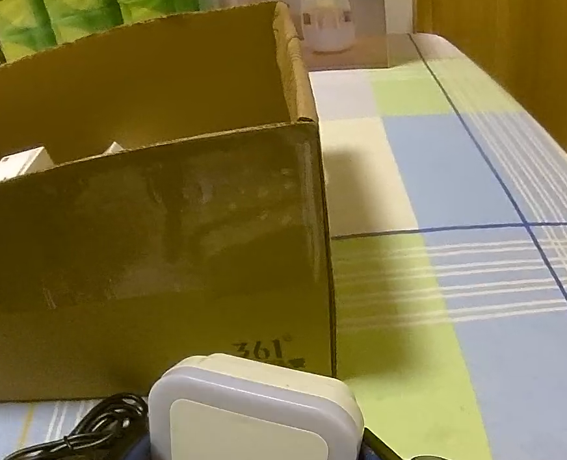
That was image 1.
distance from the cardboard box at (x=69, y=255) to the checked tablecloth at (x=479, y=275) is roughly 21 cm
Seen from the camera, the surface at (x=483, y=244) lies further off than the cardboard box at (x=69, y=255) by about 12 cm.
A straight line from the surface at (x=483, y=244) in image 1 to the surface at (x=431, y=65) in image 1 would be 33 cm long.
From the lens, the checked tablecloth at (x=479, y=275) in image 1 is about 26 cm away.
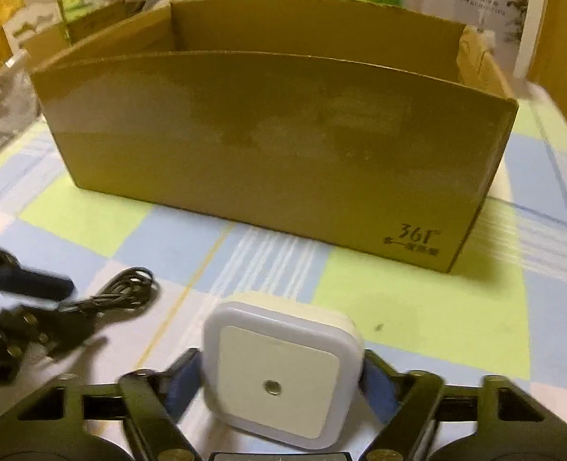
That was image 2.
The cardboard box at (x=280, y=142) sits 19 cm from the camera.
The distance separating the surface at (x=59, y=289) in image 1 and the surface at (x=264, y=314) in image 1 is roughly 8 cm.
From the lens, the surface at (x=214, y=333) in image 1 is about 19 cm away.
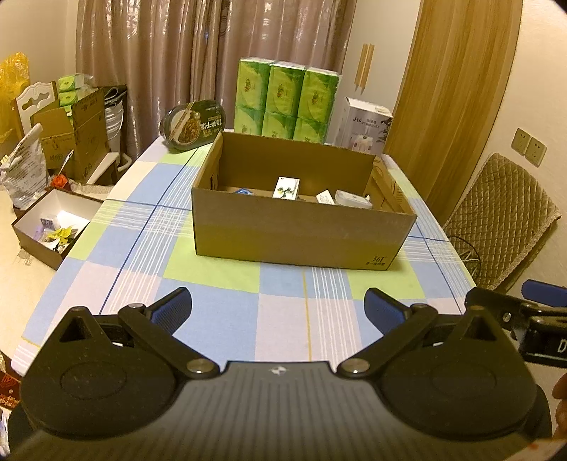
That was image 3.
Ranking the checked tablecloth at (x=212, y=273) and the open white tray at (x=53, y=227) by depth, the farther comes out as the open white tray.
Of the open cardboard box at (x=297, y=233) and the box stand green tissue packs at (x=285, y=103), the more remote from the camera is the box stand green tissue packs.
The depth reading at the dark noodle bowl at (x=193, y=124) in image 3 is 65 cm.
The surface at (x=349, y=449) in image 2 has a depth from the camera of 14 cm.
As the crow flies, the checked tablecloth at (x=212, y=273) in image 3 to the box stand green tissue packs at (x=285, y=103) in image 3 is 45 cm.
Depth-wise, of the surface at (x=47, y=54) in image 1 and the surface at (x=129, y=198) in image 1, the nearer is the surface at (x=129, y=198) in image 1.
